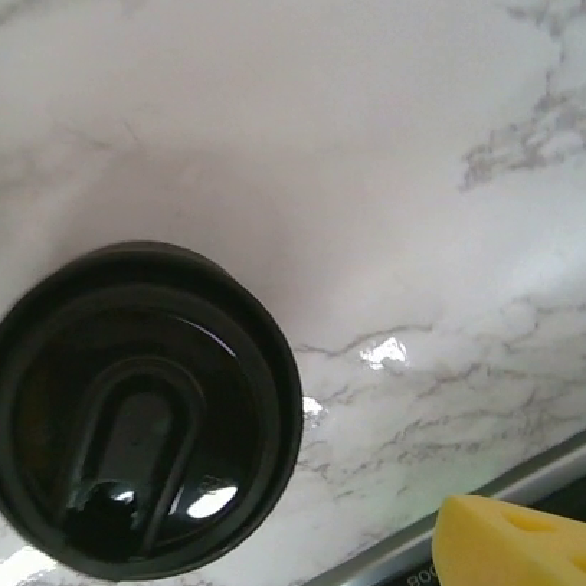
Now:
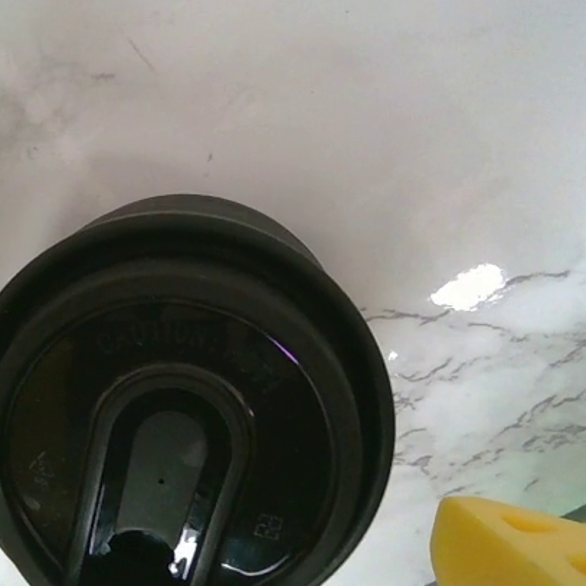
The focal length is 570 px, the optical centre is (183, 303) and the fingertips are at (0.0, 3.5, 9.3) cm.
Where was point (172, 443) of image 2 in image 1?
[145, 416]
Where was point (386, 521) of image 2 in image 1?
[292, 516]
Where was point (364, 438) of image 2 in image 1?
[282, 425]
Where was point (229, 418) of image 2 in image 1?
[189, 398]
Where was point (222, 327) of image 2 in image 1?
[188, 333]
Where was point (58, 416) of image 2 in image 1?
[61, 392]
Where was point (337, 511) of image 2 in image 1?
[260, 475]
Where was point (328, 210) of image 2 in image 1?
[264, 264]
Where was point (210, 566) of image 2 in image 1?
[166, 511]
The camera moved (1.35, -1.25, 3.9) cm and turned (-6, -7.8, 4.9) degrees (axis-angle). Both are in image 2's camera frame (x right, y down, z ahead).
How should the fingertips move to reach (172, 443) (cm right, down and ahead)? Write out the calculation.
In image 1: (145, 416)
Lens distortion: small
With the camera's turn undone = (145, 416) rotated by (6, 7.8, -4.9) degrees = (230, 355)
Disparity in y = 355 - 443 = -88 px
Pixels from centre = 355 - 303 = 52 px
Depth = (focal length · move down - pixels from centre · move ahead) / disparity = (570 · (-1.25) - 52 · 3.9) / (-88) = (-712.5 - 202.8) / (-88) = -915.3 / (-88) = 10.4 cm
Right of the camera = (x - centre x) · depth / focal length = (172 - 183) · 10.4 / 570 = -0.2 cm
Down from the camera = (y - centre y) · depth / focal length = (443 - 303) · 10.4 / 570 = 2.6 cm
From the fingertips = (right, down, depth) - fingertips = (-0.2, 2.6, 10.4) - (0.0, 3.5, 9.3) = (-0.2, -0.9, 1.1) cm
Between the fingers? maybe
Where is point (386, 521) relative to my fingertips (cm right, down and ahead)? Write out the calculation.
In image 1: (292, 516)
Lens distortion: small
With the camera's turn undone = (292, 516) rotated by (6, 7.8, -4.9) degrees = (386, 444)
Disparity in y = 444 - 521 = -77 px
Pixels from centre = 444 - 303 = 141 px
Depth = (focal length · move down - pixels from centre · move ahead) / disparity = (570 · (-1.25) - 141 · 3.9) / (-77) = (-712.5 - 549.9) / (-77) = -1262.4 / (-77) = 16.4 cm
Right of the camera = (x - centre x) · depth / focal length = (386 - 183) · 16.4 / 570 = 5.8 cm
Down from the camera = (y - centre y) · depth / focal length = (521 - 303) · 16.4 / 570 = 6.3 cm
From the fingertips = (right, down, depth) - fingertips = (5.8, 6.3, 16.4) - (0.0, 3.5, 9.3) = (5.8, 2.8, 7.1) cm
Between the fingers? no
